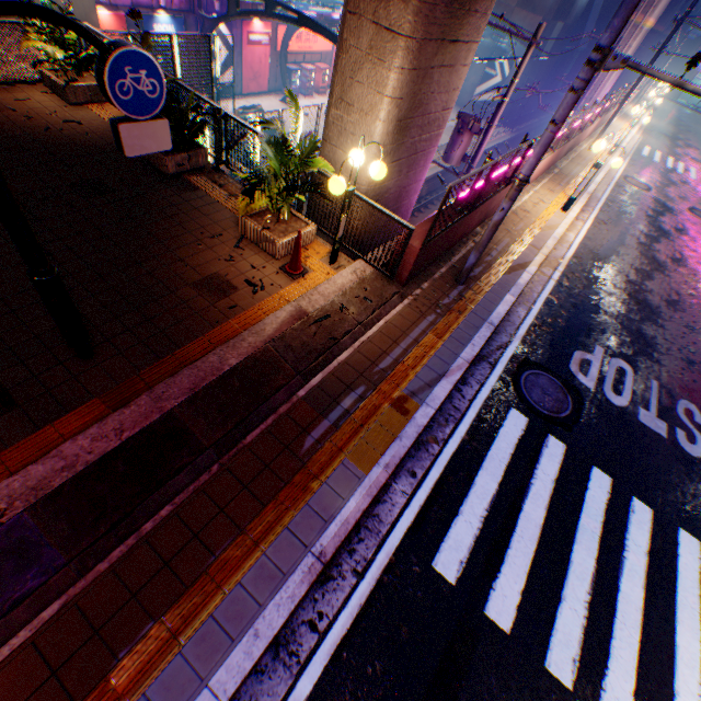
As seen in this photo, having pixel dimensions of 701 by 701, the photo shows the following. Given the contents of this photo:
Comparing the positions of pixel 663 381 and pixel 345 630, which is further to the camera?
pixel 663 381

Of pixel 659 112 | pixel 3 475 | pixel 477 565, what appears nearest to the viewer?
pixel 3 475

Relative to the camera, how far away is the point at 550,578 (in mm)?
4598

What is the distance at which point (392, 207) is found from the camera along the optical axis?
856 centimetres

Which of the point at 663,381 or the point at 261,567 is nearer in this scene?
the point at 261,567

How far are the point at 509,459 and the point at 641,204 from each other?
1650 cm

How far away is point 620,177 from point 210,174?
771 inches

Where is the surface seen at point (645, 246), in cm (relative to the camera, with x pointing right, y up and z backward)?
(1055, 370, -1253)

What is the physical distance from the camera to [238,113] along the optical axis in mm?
22891

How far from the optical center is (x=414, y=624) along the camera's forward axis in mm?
3938

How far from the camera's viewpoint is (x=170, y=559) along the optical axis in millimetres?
3615

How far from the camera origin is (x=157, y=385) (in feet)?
14.9

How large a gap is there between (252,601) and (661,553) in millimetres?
5855

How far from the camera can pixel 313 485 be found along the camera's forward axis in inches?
174

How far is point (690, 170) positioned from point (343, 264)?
28.4 meters

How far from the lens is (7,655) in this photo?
116 inches

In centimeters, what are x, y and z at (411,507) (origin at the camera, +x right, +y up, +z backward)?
(82, -213, -475)

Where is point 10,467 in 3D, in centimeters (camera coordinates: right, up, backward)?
(-352, -121, -363)

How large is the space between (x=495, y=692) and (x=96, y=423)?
5292mm

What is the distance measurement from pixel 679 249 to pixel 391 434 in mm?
15149

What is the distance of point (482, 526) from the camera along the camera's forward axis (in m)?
4.82

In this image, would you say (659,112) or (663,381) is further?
(659,112)

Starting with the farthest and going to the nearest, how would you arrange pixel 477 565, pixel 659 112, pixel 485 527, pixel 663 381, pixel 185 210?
pixel 659 112
pixel 663 381
pixel 185 210
pixel 485 527
pixel 477 565
